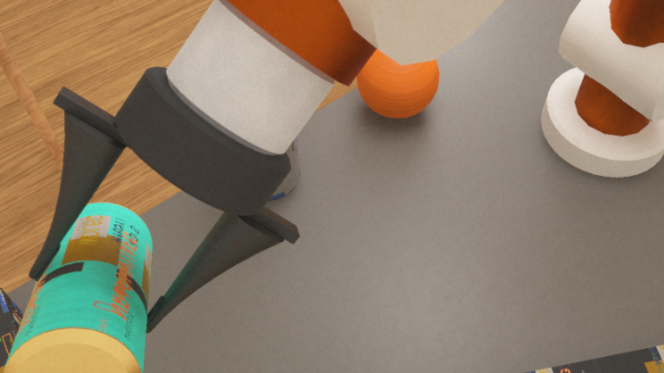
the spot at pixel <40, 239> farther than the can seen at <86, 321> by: 128.2cm.
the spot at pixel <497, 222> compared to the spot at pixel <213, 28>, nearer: The spot at pixel <213, 28>.
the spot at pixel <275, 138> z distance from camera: 30.7cm.
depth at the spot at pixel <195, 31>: 30.5cm.
